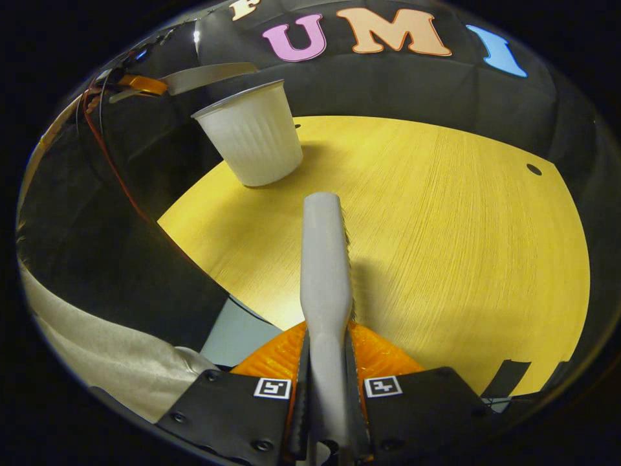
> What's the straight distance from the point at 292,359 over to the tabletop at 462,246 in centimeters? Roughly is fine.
roughly 23 centimeters
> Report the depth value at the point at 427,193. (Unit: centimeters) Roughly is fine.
roughly 27 centimeters
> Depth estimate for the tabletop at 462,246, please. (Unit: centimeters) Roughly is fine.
roughly 21 centimeters
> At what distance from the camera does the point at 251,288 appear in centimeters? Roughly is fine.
roughly 25 centimeters
